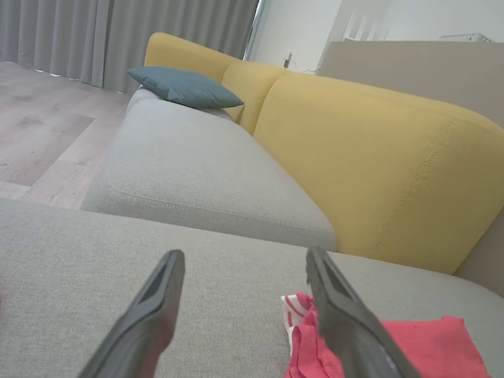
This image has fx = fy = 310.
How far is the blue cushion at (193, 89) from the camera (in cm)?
169.5
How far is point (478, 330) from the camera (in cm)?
43.0
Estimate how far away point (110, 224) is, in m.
0.394
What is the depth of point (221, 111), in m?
1.832
